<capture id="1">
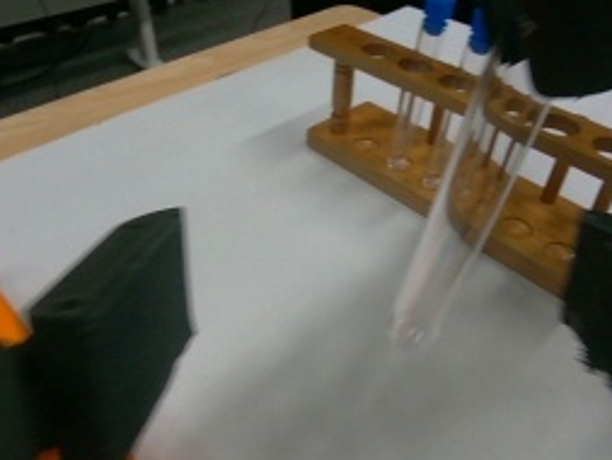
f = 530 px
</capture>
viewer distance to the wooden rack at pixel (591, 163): 23.9cm
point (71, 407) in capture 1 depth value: 7.1cm
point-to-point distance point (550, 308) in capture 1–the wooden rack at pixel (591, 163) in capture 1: 8.4cm
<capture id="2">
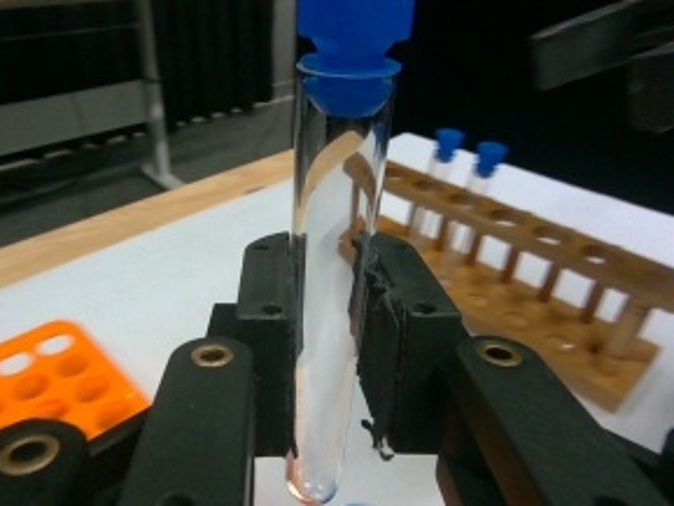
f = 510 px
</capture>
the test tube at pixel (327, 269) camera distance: 7.8cm
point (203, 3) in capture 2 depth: 225.4cm
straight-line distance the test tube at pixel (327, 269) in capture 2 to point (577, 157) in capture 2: 104.5cm
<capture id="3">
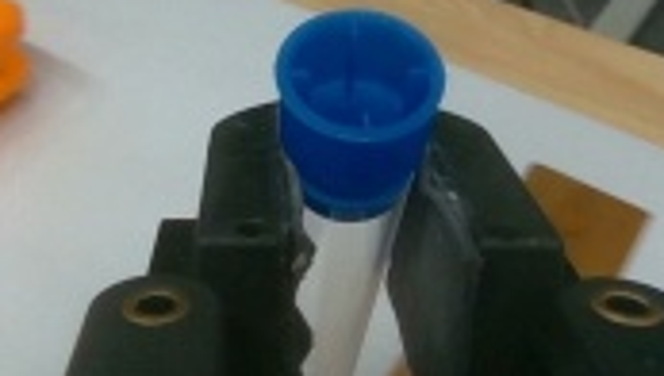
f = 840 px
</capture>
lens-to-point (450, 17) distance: 48.2cm
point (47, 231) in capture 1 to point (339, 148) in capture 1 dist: 19.6cm
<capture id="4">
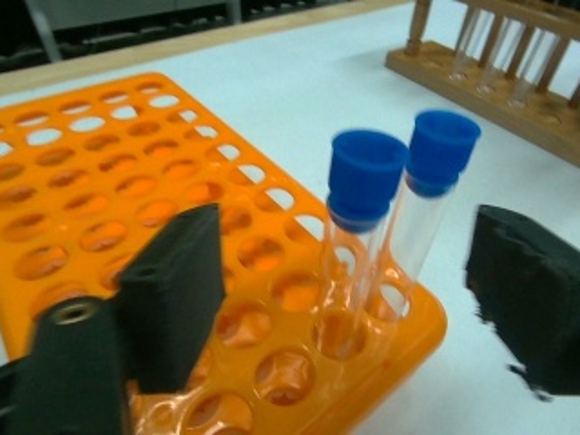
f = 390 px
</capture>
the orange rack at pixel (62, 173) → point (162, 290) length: 15.5cm
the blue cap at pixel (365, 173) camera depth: 8.0cm
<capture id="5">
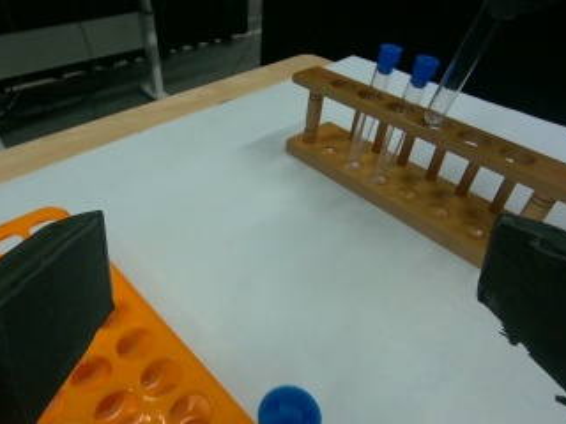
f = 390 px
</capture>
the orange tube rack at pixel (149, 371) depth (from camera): 17.5cm
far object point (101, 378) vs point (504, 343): Point (504, 343)
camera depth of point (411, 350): 24.6cm
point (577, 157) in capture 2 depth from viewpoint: 100.5cm
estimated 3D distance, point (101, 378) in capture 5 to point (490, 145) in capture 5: 28.2cm
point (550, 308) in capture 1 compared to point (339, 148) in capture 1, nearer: Point (550, 308) in capture 1
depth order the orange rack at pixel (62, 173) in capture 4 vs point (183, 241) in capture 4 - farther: The orange rack at pixel (62, 173) in capture 4
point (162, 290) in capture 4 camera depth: 6.7cm
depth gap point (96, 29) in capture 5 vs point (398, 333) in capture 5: 129.5cm
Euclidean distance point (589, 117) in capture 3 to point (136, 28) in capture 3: 23.4cm
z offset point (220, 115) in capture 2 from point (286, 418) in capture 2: 252.2cm
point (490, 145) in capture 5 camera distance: 27.9cm
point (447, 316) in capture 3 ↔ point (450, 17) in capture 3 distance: 42.0cm
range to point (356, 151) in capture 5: 37.5cm
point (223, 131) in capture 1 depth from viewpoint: 41.0cm
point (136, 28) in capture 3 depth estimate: 42.4cm
